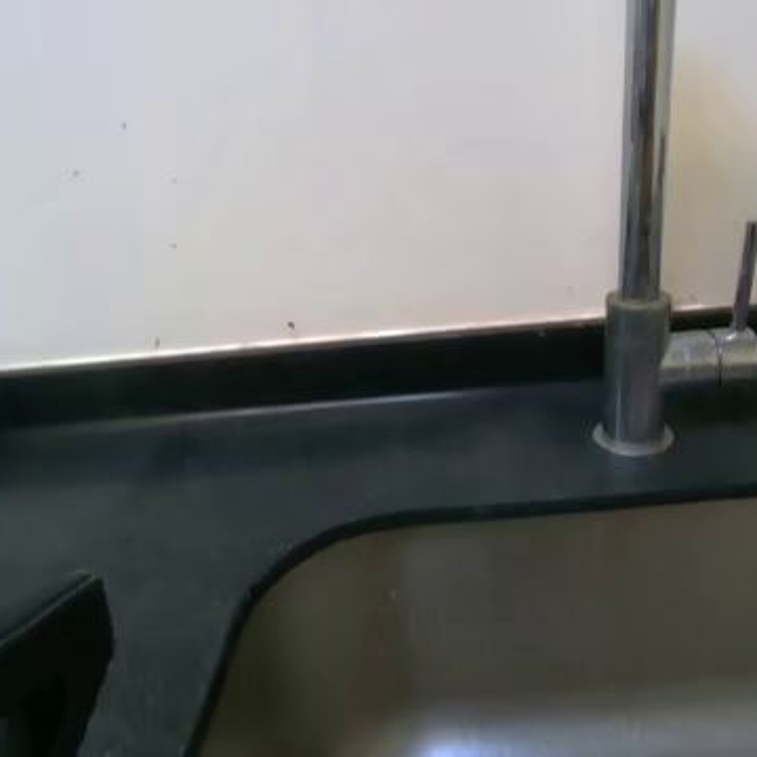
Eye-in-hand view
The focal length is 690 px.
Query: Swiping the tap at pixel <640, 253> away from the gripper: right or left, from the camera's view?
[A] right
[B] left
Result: [A]
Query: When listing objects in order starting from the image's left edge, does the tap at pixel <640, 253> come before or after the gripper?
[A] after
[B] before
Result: [A]
